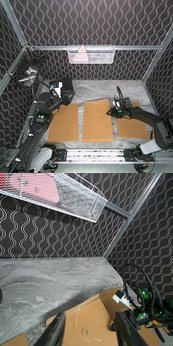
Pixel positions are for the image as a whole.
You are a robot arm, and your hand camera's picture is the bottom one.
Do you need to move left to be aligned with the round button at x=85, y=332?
yep

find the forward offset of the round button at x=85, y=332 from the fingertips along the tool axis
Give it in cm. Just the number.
17.7

